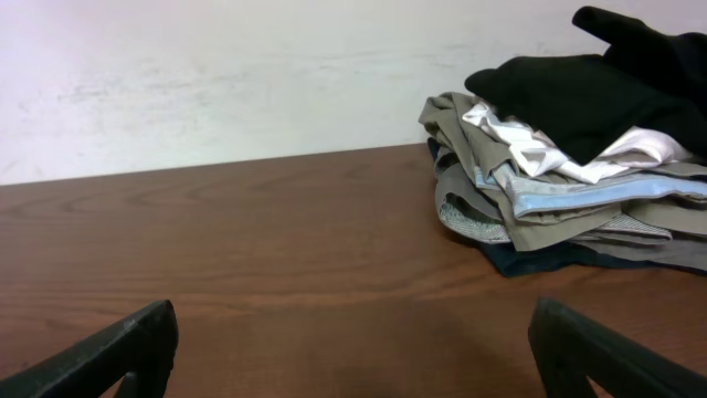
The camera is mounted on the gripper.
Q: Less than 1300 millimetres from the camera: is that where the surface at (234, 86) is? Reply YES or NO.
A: YES
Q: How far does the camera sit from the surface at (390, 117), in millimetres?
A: 593 millimetres from the camera.
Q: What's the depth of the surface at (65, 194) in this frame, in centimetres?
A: That's 59.0 centimetres.
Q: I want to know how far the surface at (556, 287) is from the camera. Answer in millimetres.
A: Maybe 318 millimetres.
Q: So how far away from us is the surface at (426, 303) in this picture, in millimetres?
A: Roughly 319 millimetres.
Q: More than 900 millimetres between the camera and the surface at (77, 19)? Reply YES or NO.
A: NO
